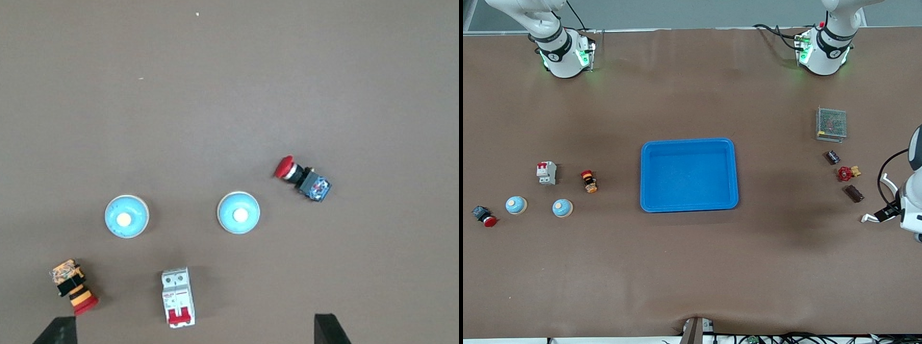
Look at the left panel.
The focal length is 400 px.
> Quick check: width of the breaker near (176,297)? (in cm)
The breadth of the breaker near (176,297) is about 4.1 centimetres.
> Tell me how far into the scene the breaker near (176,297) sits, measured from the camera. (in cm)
Measured from the camera, the breaker near (176,297) is 54.9 centimetres away.
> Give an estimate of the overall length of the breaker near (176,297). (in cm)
The overall length of the breaker near (176,297) works out to 7.6 centimetres.
